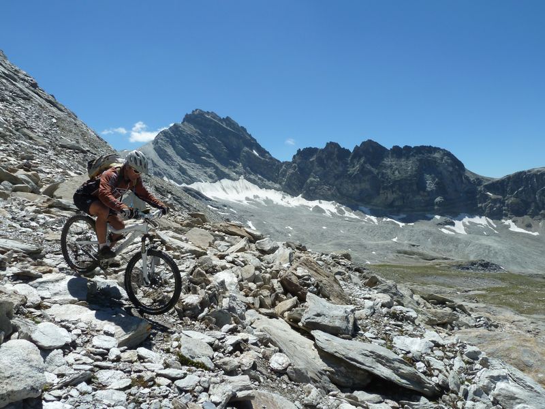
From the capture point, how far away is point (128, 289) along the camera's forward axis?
8562 millimetres

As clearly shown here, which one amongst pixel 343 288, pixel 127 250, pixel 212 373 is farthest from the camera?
pixel 343 288

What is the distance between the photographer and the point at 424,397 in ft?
31.8

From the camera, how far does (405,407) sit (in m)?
9.09

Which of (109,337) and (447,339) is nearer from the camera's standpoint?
(109,337)

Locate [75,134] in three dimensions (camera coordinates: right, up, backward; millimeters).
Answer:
(-24150, 8551, -43188)

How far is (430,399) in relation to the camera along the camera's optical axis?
388 inches

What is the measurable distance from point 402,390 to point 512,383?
3563 millimetres

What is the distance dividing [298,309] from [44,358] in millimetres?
7528

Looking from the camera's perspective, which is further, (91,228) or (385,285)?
(385,285)

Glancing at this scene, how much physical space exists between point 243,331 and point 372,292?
35.2 feet

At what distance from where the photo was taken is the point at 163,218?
2064 centimetres

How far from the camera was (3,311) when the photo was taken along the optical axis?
5.83 metres

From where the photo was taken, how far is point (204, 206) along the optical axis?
79438mm

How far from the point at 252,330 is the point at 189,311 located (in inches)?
68.5

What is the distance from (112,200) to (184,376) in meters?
4.39

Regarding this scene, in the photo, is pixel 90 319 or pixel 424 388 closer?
pixel 90 319

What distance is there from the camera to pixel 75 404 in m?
5.16

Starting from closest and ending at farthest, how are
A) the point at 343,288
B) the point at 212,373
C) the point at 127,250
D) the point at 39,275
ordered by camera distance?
the point at 212,373 → the point at 39,275 → the point at 127,250 → the point at 343,288

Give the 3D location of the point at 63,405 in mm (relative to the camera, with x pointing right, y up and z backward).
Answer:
(-2967, -2861, -5012)

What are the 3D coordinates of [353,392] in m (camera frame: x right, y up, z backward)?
(2.12, -4.91, -9.20)

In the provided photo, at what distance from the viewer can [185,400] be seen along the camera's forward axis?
231 inches

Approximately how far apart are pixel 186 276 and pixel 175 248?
2.94 meters
